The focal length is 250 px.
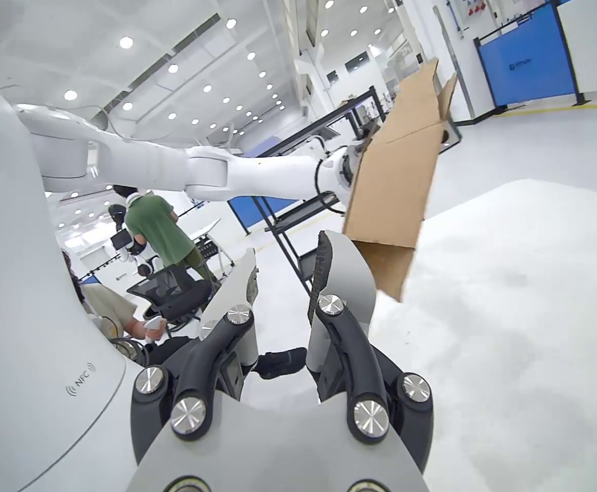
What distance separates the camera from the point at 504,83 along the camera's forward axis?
8.447 feet

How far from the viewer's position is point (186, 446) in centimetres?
5.2

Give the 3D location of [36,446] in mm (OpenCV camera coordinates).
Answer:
(-231, 178, 185)

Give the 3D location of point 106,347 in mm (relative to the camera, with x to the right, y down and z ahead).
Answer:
(-241, 127, 291)

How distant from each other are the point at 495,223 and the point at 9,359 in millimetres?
754

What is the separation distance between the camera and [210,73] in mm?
4564

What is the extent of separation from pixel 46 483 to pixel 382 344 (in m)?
0.417

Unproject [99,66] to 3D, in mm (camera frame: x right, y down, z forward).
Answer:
(-2709, -2443, 3077)

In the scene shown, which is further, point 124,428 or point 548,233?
point 548,233

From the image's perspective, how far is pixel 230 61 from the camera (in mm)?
4544

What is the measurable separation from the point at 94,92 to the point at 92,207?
1905 millimetres

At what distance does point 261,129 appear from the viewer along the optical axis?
496.7cm

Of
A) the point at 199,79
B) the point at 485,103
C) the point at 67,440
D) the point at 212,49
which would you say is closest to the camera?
the point at 67,440

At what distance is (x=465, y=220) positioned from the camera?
0.582m

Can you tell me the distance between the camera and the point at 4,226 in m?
0.207

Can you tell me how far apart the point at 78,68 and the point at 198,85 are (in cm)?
206.8

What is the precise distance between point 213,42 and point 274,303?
14.422 ft

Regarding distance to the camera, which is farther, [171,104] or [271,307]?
[171,104]

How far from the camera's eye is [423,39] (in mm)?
2719

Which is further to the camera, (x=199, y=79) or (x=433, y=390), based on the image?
(x=199, y=79)

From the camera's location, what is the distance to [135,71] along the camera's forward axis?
11.572 ft

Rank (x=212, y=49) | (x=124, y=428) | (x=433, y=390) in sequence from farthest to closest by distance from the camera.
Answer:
(x=212, y=49), (x=433, y=390), (x=124, y=428)

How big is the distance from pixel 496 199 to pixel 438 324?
406 millimetres
